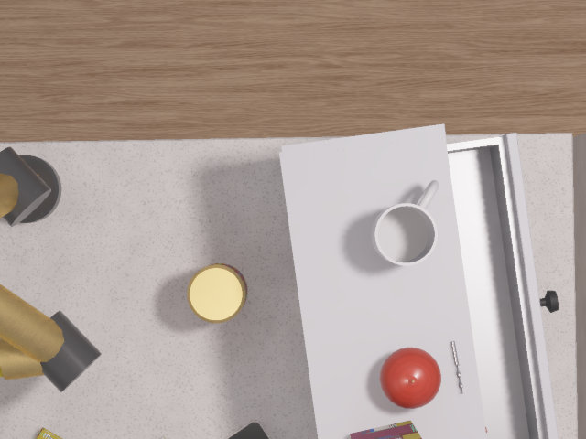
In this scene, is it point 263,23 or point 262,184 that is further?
point 263,23

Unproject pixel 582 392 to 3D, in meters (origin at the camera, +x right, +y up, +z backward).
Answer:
(0.429, -0.257, -2.339)

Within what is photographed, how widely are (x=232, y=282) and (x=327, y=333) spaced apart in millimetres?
202

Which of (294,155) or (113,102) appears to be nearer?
(294,155)

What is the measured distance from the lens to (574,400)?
6.895ft

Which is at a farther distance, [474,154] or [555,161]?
[555,161]

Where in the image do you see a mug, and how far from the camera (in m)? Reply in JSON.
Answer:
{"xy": [406, 230], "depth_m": 1.834}

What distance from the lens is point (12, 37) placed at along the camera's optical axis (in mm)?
3035

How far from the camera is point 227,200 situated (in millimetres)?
2103

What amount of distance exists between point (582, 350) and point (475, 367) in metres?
0.542

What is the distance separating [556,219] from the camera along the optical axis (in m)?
2.103

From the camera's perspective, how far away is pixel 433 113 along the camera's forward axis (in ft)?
9.955

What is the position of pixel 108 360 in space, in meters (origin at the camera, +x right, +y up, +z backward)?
(-0.245, -0.188, -2.102)

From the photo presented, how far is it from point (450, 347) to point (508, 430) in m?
0.186

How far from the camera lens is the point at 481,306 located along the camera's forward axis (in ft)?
6.431

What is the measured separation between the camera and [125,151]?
2.104m

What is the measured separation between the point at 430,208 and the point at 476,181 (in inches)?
5.70

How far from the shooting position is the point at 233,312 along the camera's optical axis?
6.537 ft
